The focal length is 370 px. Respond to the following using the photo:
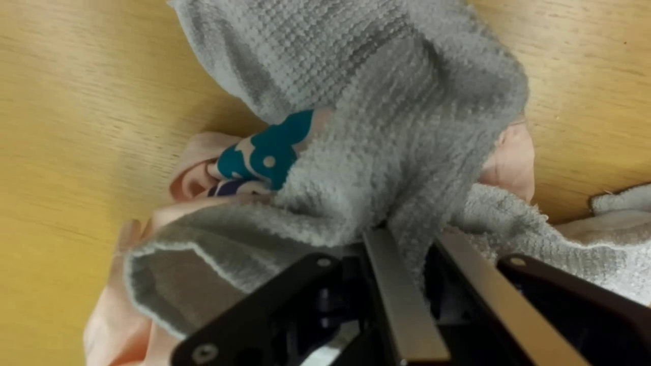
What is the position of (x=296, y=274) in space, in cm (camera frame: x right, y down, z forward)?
(-0.9, 2.7, 11.1)

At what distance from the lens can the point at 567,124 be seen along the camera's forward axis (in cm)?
19.3

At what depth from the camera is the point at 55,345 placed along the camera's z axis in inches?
15.23

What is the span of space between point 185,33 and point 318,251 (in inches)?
5.03

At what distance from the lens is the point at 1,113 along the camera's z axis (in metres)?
0.241

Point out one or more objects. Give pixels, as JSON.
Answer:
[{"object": "white towel", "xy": [386, 142]}]

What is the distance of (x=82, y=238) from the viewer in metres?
0.297

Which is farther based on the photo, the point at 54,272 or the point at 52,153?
the point at 54,272

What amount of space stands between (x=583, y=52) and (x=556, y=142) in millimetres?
47

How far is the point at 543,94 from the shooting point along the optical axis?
187 millimetres

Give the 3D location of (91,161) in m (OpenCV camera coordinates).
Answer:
(-0.160, -0.015, 0.253)

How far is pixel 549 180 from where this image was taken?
211 millimetres

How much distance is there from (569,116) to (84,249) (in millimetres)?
352

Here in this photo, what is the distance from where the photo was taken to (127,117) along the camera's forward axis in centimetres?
23.0

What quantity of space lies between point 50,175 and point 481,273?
0.290 metres

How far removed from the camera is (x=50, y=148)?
252mm

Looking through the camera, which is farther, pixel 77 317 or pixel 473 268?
pixel 77 317

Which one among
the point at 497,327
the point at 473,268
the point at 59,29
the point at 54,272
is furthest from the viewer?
the point at 54,272
